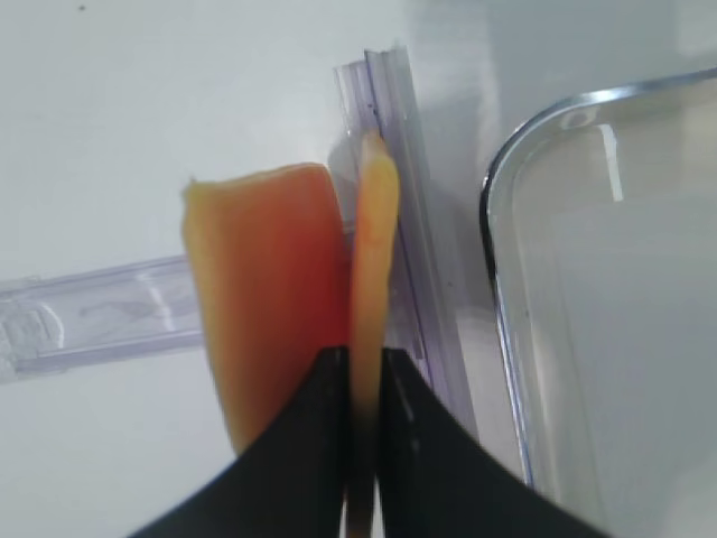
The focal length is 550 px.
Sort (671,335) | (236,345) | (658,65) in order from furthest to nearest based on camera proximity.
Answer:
(671,335) → (658,65) → (236,345)

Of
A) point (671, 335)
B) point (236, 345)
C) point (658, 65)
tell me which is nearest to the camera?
point (236, 345)

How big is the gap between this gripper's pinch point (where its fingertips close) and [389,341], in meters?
0.069

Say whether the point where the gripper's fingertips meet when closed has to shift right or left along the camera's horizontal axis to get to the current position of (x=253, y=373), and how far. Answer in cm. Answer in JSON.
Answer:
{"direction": "left", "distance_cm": 2.0}

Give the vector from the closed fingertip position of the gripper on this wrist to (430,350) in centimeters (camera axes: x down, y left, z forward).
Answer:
(0.8, -2.3, 6.7)

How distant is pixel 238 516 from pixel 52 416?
0.202 m

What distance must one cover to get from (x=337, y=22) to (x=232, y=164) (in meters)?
0.056

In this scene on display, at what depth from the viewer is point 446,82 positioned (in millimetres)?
164

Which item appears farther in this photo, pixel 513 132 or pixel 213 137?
pixel 213 137

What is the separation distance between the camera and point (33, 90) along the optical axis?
18.7cm

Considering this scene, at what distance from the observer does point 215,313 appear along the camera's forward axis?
91 millimetres

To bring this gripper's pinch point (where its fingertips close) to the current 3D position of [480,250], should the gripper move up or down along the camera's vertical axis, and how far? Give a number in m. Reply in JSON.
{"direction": "up", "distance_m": 0.026}

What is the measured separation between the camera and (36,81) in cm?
18.6

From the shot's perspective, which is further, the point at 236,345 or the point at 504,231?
the point at 504,231

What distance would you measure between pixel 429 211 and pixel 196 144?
0.080m

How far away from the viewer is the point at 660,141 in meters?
0.162

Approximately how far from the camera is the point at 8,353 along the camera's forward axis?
0.723 feet

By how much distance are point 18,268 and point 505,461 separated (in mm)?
193

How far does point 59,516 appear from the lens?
0.788 ft

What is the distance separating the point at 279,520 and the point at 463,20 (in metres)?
0.142

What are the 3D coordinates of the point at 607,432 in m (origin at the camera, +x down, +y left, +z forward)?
(0.064, -0.084, 0.188)

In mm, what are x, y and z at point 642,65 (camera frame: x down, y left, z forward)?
(-50, -79, 155)

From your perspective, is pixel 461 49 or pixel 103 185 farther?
pixel 103 185

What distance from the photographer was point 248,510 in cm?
6.3

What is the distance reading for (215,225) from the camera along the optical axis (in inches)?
3.55

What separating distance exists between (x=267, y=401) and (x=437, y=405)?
3.0 centimetres

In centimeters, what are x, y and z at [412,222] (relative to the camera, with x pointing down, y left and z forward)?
(-0.7, -1.7, 17.7)
